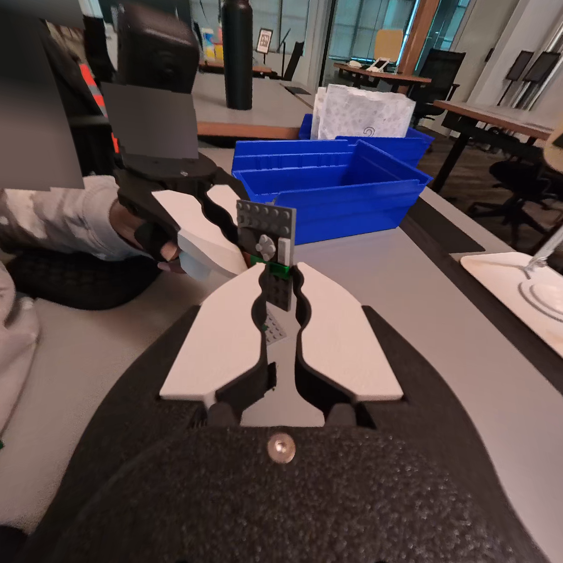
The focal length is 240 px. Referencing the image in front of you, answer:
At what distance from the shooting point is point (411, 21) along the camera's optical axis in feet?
15.201

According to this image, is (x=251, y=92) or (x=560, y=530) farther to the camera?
(x=251, y=92)

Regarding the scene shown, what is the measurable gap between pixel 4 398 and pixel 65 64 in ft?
4.015

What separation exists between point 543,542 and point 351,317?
254mm

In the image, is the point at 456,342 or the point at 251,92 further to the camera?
the point at 251,92

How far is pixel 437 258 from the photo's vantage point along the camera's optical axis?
41.1 centimetres

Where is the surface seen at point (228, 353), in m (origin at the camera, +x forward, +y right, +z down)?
(0.075, -0.017, 0.023)

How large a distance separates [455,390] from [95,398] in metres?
0.347

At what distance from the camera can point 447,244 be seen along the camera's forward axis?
0.447 meters

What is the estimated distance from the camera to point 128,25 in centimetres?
13.1

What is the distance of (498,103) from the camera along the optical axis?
3.844m

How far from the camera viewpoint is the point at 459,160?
11.624 ft

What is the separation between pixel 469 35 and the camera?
393.6 centimetres

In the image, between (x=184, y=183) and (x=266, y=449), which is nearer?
(x=266, y=449)

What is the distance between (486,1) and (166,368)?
6.484 m

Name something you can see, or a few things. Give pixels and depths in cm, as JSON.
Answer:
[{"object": "pale tile", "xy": [284, 249], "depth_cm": 13.4}, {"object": "plate", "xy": [265, 218], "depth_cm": 14.0}]

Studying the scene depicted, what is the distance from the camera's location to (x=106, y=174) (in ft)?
2.574

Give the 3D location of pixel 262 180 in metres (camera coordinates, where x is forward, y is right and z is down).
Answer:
(0.489, -0.040, -0.209)
